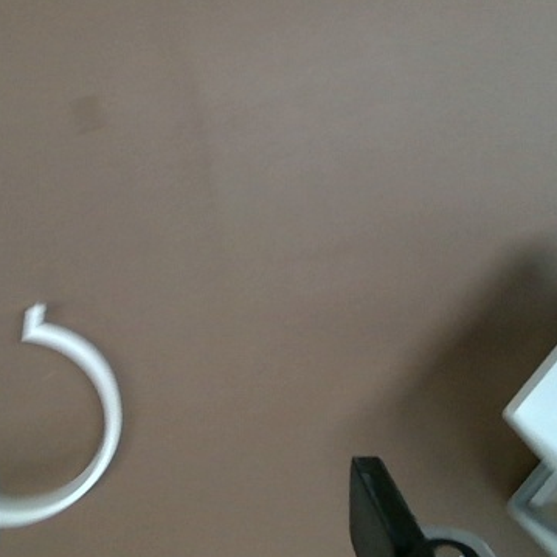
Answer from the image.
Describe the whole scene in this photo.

A mostly bare, brownish surface fills the view, with a white curved piece partly visible at the left edge. A black angular part sticks up from the bottom, and a white, box-like object with a grey part beneath it sits at the right edge, near a dark soft shadow.

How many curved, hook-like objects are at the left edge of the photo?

There is one curved, hook-like object at the left edge.

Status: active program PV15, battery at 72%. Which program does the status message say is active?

Program PV15.

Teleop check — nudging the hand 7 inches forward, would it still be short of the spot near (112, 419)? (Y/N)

Y

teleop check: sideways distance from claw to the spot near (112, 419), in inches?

3.1 inches to the left

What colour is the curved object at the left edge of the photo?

The curved object at the left edge is white.

